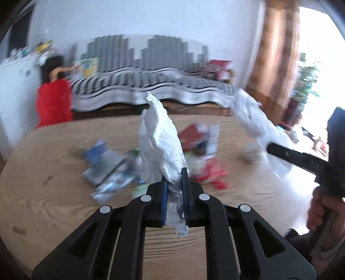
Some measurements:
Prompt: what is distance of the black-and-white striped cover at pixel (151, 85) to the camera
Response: About 90.9 cm

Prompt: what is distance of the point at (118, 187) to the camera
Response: About 22.9 cm

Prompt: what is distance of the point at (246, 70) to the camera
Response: About 185.7 cm

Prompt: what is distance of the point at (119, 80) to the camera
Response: About 84.4 cm

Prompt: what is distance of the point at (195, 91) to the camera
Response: About 102.2 cm

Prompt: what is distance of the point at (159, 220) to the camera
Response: About 6.1 cm

